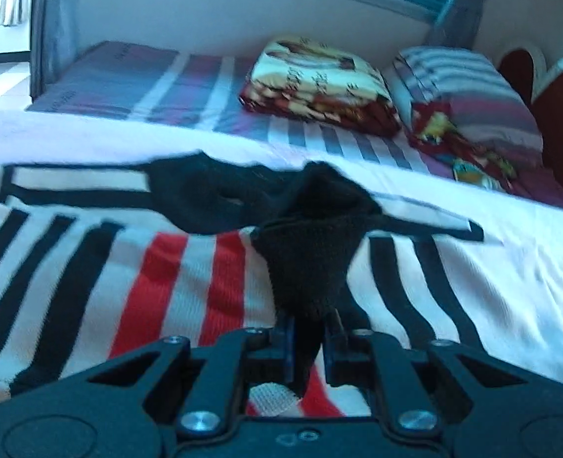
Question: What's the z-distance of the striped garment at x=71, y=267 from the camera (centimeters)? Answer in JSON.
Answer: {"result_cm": 17.2}

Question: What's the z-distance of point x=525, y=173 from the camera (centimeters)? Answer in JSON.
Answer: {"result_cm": 110.2}

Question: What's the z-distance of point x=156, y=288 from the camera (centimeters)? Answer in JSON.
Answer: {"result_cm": 17.2}

